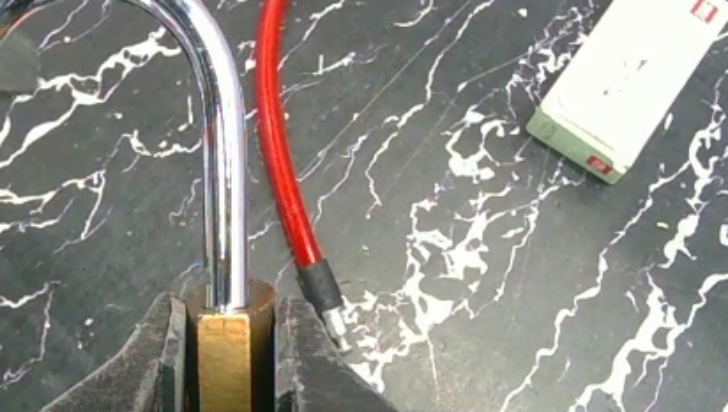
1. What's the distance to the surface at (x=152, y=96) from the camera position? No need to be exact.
The camera is 44 cm from the surface at (x=152, y=96).
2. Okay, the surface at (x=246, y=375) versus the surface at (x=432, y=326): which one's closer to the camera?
The surface at (x=246, y=375), by the look of it.
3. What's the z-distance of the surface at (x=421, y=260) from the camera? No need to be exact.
Maybe 42 cm.
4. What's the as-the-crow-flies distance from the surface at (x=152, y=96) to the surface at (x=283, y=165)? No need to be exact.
Around 9 cm, point to point.
